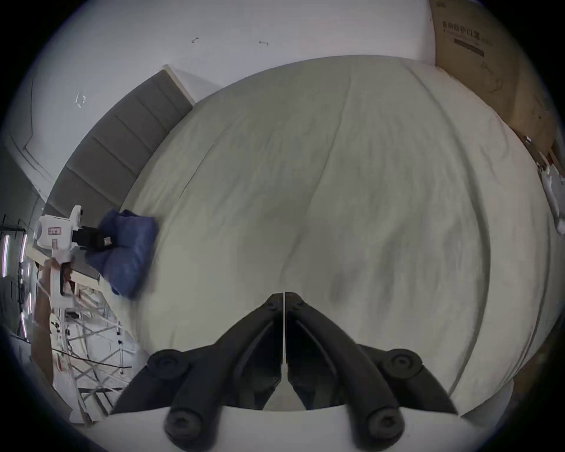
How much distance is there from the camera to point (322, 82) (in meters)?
0.331

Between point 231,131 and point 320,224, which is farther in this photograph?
point 231,131

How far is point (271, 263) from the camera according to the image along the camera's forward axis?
0.549ft

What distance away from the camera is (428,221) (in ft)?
0.418

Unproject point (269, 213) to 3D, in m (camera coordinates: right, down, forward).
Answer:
(-0.015, -0.015, 0.195)

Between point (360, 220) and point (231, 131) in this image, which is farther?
point (231, 131)

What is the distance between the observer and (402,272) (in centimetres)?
12.0

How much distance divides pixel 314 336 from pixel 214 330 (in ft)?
0.478

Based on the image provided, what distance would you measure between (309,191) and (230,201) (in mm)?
110

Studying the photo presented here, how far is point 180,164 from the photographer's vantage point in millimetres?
359

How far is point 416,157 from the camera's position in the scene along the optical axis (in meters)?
0.159

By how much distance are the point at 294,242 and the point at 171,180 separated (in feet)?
1.158

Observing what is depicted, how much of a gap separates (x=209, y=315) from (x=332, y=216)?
176 mm

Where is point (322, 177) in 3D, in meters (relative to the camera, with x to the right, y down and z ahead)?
(0.048, -0.058, 0.192)

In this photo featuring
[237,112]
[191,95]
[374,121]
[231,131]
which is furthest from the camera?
[191,95]

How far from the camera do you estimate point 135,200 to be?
0.415 meters

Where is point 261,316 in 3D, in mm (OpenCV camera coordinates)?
(-11, 47, 78)

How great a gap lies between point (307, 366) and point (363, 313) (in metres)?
0.077

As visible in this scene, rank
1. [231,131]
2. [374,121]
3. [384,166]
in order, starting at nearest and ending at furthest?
1. [384,166]
2. [374,121]
3. [231,131]

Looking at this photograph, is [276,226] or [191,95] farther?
[191,95]

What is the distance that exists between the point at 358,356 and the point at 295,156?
0.760ft

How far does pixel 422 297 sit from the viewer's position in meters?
0.104

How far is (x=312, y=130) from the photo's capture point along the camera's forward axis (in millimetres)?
239
